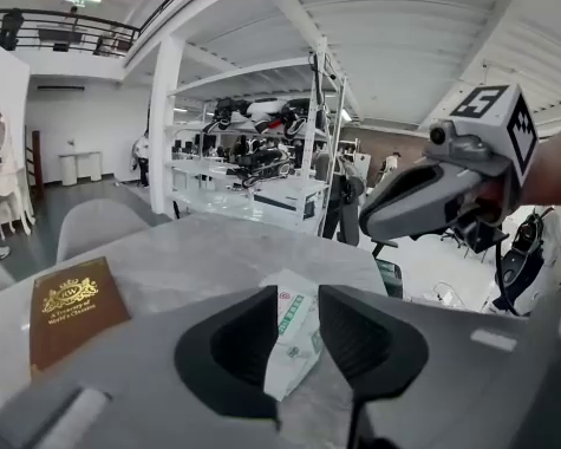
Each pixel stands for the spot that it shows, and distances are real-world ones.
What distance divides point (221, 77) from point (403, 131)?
199.86 inches

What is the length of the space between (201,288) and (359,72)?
3860 mm

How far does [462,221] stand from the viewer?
0.12m

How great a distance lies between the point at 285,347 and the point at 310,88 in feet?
5.77

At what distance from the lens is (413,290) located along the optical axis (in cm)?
179.3

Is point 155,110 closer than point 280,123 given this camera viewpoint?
No

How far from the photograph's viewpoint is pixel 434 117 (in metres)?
3.19

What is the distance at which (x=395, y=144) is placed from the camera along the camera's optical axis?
13.641 ft

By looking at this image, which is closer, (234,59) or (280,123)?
(280,123)

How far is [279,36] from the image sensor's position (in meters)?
1.69

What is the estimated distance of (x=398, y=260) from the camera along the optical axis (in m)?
2.37

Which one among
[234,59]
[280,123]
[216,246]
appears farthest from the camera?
[234,59]

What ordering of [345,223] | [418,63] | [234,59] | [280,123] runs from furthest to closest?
[234,59]
[418,63]
[345,223]
[280,123]

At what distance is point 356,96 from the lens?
3.54 metres

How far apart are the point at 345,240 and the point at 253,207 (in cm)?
115.4

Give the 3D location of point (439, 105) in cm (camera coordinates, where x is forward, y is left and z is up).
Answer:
(221.7, -312.3, 225.9)

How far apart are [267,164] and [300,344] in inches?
53.13

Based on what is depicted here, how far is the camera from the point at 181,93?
5.428ft

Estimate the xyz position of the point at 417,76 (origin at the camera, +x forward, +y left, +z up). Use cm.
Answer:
(185.9, -229.2, 245.5)

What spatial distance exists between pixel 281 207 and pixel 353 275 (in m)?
1.67

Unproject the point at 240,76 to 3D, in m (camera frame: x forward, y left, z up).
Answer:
(1.129, 0.351, 1.168)

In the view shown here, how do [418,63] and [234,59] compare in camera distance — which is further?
[234,59]

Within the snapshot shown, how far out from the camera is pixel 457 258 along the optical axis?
92.72 inches
